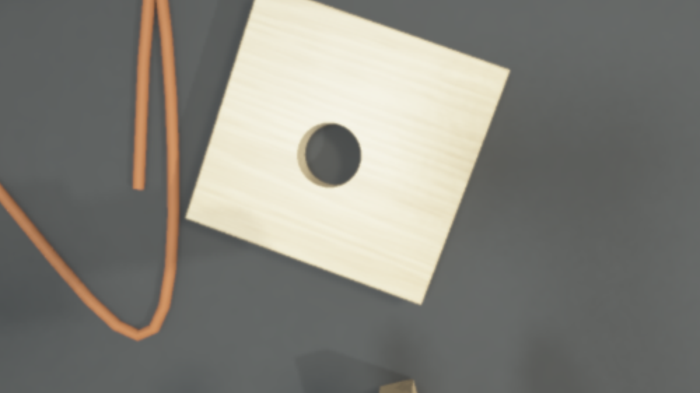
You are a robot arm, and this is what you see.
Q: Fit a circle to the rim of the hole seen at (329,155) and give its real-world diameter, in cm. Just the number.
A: 1.8
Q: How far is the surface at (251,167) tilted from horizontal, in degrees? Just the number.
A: 0
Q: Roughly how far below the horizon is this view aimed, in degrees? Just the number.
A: 82
